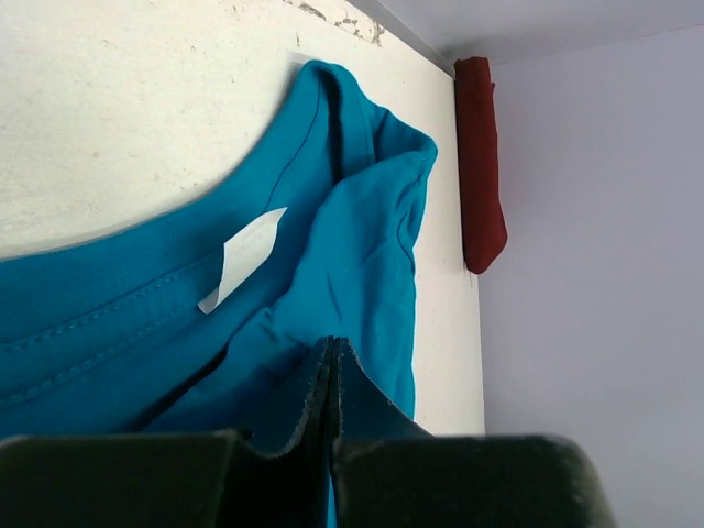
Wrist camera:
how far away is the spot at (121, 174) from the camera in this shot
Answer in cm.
9.3cm

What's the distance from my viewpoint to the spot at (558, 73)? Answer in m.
0.636m

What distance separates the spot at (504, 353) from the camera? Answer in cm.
76.4cm

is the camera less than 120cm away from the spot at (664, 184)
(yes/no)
Yes

